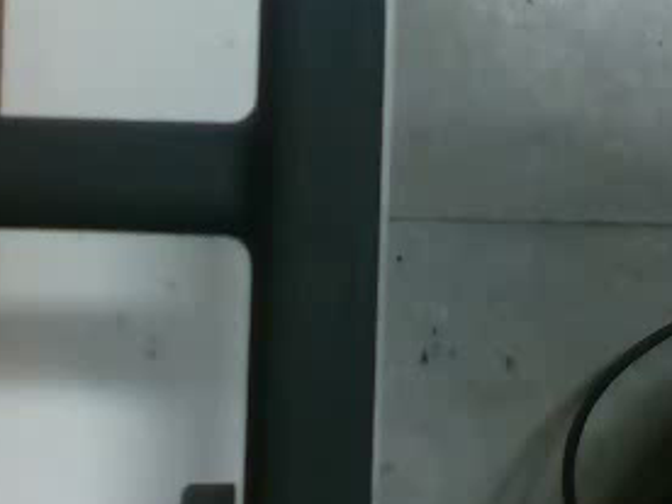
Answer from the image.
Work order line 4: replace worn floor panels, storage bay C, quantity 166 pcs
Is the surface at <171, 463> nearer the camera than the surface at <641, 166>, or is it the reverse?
the surface at <171, 463>

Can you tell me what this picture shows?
A blurry close view shows a wide dark vertical bar joined by a dark horizontal bar on the left, with pale panels between them, next to a grey, speckled surface with a thin seam and a curved black line at the right.

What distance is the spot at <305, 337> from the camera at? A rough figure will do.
around 14 cm

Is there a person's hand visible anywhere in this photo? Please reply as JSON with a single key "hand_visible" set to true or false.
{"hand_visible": false}

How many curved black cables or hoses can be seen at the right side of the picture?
There is one.

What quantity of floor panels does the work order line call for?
The work order calls for 166 pcs.

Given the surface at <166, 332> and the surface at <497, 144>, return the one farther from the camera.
the surface at <497, 144>

